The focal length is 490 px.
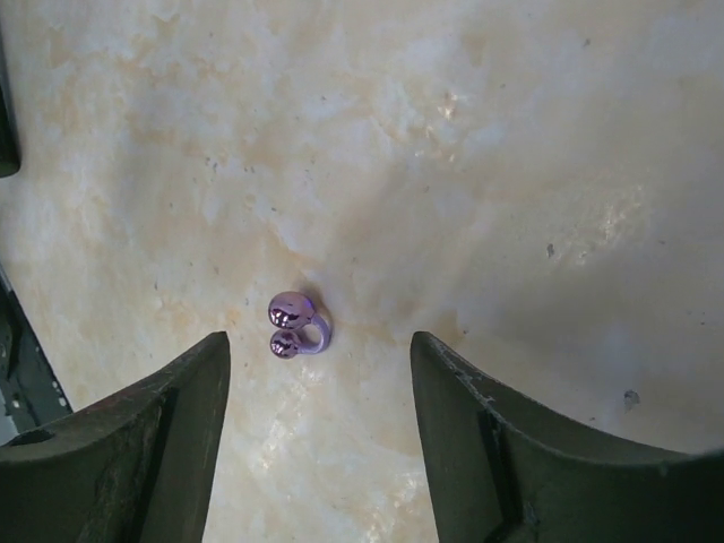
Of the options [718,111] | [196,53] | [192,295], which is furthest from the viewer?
[192,295]

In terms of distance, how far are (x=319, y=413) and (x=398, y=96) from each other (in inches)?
5.02

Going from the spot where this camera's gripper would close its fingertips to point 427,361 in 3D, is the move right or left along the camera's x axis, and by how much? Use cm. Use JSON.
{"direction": "right", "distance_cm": 2.9}

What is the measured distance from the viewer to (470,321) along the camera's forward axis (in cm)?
15.7

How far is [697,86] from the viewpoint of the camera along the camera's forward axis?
11.7cm

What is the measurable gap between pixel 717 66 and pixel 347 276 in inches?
4.83

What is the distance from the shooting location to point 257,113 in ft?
0.692

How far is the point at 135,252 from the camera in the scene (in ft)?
0.957

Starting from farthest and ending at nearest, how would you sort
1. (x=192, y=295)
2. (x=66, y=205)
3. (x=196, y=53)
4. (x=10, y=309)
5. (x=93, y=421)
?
1. (x=10, y=309)
2. (x=66, y=205)
3. (x=192, y=295)
4. (x=196, y=53)
5. (x=93, y=421)

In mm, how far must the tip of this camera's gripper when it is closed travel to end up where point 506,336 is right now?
56

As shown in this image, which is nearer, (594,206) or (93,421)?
(93,421)

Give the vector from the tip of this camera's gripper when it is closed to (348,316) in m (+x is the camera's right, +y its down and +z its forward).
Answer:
(0.007, -0.004, 0.040)

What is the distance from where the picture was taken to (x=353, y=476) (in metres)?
0.194

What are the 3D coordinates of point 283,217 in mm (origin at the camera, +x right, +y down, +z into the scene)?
(-34, -23, 207)

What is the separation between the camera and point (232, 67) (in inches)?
8.59

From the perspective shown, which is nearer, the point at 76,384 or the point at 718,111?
the point at 718,111

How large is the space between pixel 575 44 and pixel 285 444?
18.7cm

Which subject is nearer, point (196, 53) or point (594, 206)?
point (594, 206)

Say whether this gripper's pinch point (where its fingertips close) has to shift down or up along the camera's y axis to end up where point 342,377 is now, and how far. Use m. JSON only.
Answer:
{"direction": "down", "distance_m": 0.020}

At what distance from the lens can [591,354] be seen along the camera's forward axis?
5.35 inches

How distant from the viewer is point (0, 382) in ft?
1.586

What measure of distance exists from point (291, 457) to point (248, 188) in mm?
123

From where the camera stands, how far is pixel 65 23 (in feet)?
1.072

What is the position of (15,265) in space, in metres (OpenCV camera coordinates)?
(-0.329, -0.006, 0.442)

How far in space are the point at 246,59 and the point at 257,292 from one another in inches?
4.08

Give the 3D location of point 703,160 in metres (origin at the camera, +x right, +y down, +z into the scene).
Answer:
(0.079, -0.026, 0.117)

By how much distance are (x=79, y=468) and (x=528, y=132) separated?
0.437 ft
